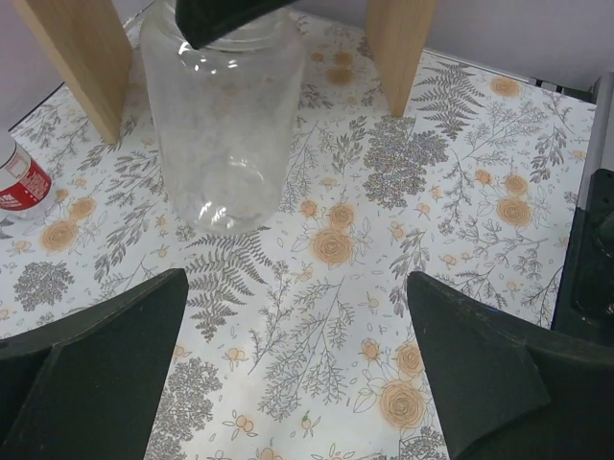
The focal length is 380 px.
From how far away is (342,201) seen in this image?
447 mm

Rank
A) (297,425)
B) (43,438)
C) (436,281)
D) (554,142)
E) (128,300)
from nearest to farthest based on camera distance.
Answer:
(43,438) < (128,300) < (436,281) < (297,425) < (554,142)

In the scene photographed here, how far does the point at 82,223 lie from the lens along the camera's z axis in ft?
1.436

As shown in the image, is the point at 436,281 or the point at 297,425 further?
the point at 297,425

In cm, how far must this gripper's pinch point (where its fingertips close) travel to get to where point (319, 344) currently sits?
23.9

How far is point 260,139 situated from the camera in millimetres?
166

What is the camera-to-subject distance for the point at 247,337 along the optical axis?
373 mm

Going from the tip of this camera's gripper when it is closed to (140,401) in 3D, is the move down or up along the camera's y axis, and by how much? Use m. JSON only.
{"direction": "down", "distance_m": 0.031}

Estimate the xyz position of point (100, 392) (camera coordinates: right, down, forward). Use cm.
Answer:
(-4.7, 3.7, 8.8)

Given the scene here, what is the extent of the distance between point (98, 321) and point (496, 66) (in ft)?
2.250

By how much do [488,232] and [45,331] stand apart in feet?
1.435

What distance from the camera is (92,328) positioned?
8.7cm

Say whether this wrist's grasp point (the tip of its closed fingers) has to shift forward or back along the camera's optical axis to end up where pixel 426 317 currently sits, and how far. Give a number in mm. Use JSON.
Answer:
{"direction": "back", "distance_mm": 21}

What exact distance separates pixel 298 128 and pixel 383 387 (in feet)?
1.093

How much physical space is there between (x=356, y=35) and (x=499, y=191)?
1.109 ft

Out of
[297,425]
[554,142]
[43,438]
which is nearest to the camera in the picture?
[43,438]

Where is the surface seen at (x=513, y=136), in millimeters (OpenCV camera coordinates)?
(284, -129, 494)

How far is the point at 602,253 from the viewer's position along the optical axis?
40.4 centimetres

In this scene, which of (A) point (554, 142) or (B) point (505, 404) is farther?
(A) point (554, 142)

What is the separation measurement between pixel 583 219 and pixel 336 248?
11.51 inches

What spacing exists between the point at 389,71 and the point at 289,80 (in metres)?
0.409

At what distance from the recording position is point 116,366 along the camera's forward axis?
0.312 feet

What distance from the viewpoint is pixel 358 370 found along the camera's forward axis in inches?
14.05

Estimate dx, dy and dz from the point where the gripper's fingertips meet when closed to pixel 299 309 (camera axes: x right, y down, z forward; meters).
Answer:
(0.002, 0.059, 0.237)

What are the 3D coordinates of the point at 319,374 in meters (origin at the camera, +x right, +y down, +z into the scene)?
(0.019, 0.133, 0.355)

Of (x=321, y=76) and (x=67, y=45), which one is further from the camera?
(x=321, y=76)

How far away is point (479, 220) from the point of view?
0.433 m
